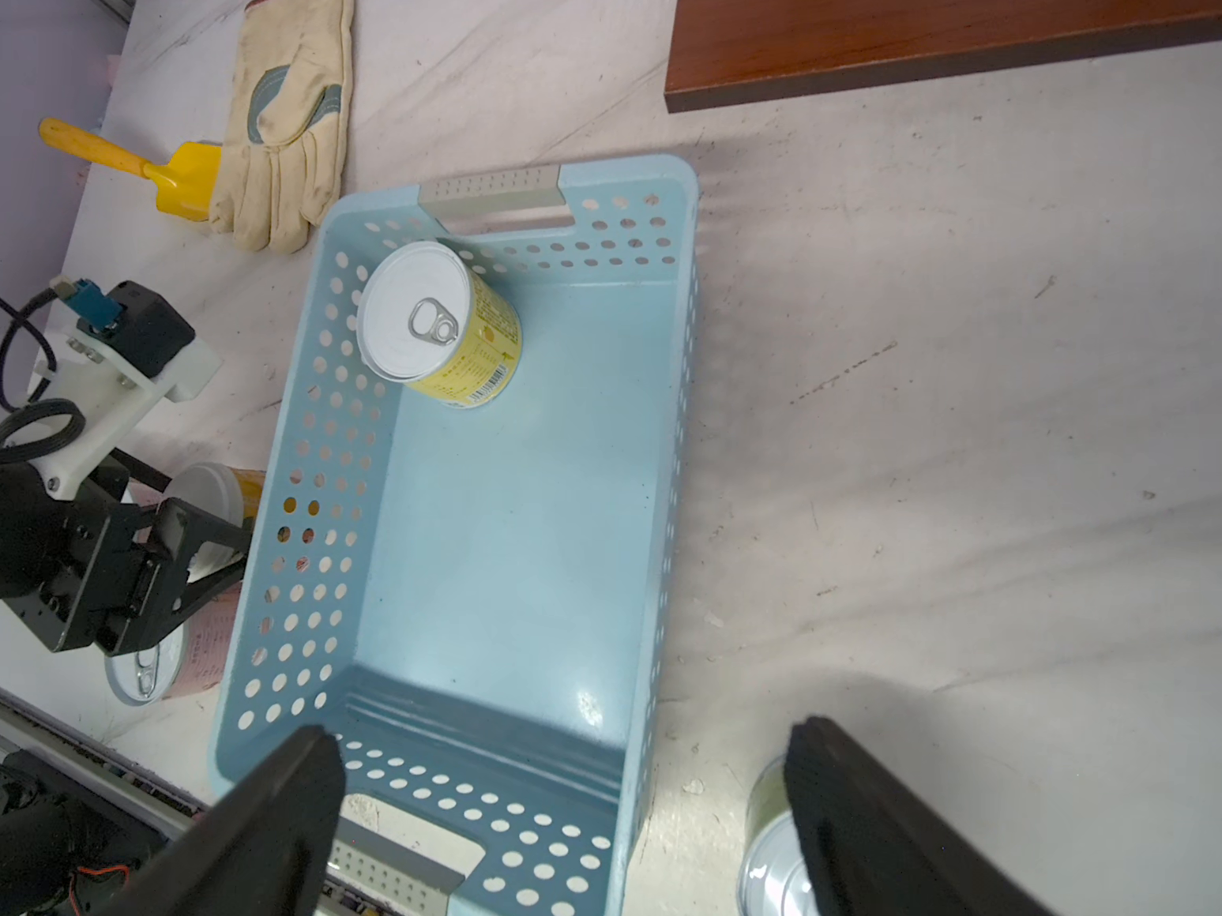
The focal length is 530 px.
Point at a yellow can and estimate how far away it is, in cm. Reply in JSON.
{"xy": [438, 331], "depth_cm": 28.3}
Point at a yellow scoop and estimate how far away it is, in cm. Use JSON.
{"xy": [185, 179], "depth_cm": 49.4}
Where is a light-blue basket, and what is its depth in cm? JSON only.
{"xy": [449, 621], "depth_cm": 31.7}
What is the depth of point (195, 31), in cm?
55.0
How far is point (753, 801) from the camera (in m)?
0.234
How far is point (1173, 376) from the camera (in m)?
0.217
